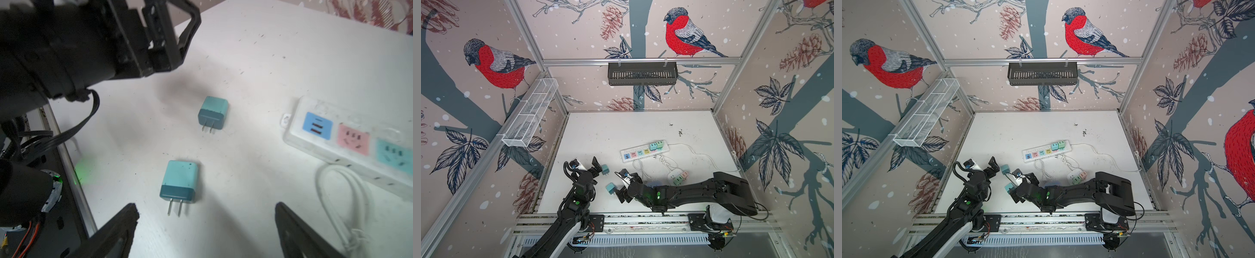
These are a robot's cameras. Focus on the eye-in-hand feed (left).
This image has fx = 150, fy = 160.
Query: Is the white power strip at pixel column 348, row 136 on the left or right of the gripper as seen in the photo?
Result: Right
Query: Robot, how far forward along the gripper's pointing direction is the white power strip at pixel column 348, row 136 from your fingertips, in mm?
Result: 103 mm
